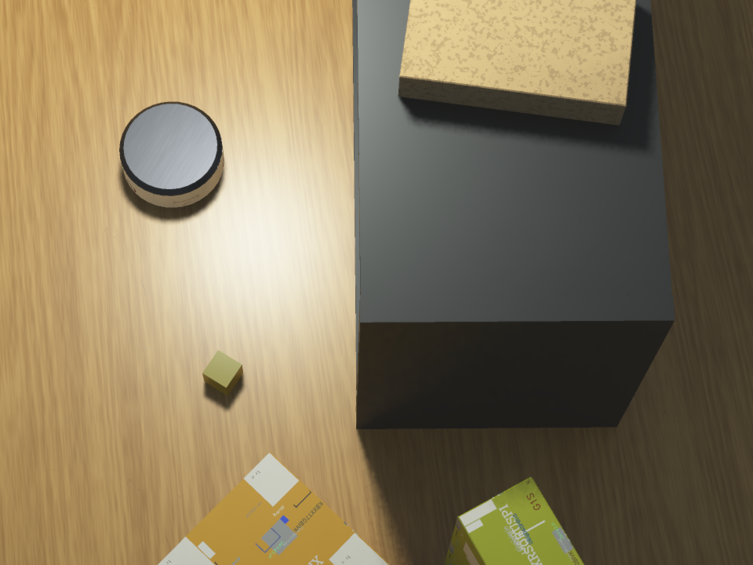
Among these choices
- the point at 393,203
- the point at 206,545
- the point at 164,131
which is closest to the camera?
the point at 393,203

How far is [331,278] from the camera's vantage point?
150.4 centimetres

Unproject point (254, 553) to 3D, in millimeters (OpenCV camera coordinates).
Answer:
(-93, 208, 1397)

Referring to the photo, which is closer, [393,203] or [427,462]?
[393,203]

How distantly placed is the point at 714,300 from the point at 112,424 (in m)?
0.502

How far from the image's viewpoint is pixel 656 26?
159.0 centimetres

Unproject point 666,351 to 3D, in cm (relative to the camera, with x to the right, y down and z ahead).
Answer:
(23.7, 5.7, 148.9)

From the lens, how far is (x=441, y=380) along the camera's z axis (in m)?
1.339

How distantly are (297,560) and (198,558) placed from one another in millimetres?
76

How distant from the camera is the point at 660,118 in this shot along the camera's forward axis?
1560 millimetres

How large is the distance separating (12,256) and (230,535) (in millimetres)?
305

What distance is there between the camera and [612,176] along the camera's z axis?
1250 mm

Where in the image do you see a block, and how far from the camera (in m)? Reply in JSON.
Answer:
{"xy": [223, 373], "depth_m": 1.451}

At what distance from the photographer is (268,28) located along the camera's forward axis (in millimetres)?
1582

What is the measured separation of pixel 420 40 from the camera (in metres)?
1.247

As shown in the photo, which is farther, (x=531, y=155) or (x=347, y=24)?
(x=347, y=24)

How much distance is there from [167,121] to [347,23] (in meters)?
0.188

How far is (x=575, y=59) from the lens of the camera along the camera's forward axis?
4.083ft
